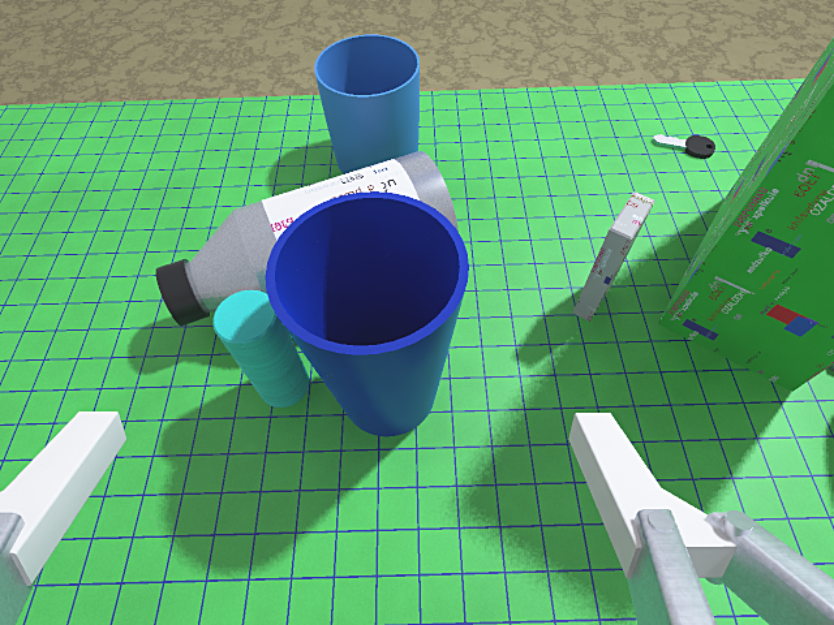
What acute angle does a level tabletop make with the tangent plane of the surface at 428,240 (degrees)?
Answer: roughly 84 deg
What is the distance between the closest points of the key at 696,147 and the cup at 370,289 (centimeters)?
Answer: roughly 22.0 centimeters
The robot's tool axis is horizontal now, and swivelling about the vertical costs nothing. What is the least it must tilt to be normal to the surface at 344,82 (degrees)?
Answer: roughly 2 deg
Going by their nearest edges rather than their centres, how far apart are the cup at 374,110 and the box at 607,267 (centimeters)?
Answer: roughly 13.2 centimeters
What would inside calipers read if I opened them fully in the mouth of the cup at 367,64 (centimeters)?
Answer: roughly 5.6 centimeters
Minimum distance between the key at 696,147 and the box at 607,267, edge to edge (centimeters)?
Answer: roughly 12.4 centimeters
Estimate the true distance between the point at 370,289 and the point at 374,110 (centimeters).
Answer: roughly 11.5 centimeters
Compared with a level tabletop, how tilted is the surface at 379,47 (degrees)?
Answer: roughly 89 deg
